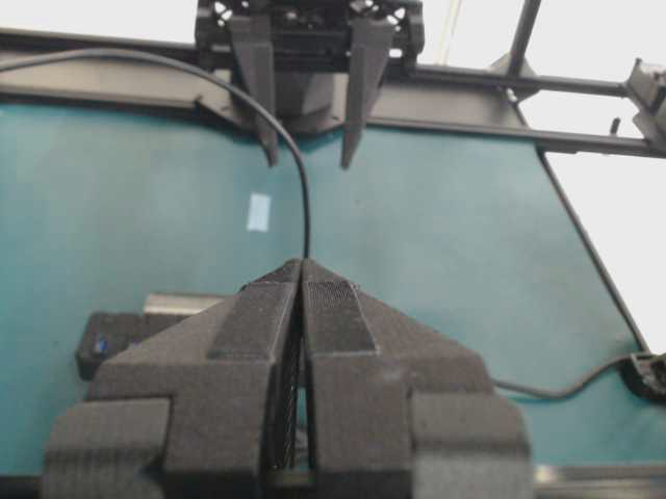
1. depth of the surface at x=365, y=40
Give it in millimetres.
About 363 millimetres
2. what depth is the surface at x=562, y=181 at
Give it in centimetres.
About 71.9 centimetres
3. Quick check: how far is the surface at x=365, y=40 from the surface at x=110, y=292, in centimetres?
About 28.7 centimetres
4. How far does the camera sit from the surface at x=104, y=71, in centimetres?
About 80.2 centimetres
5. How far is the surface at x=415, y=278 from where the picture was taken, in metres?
About 0.571 metres
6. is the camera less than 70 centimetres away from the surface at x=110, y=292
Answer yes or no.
Yes
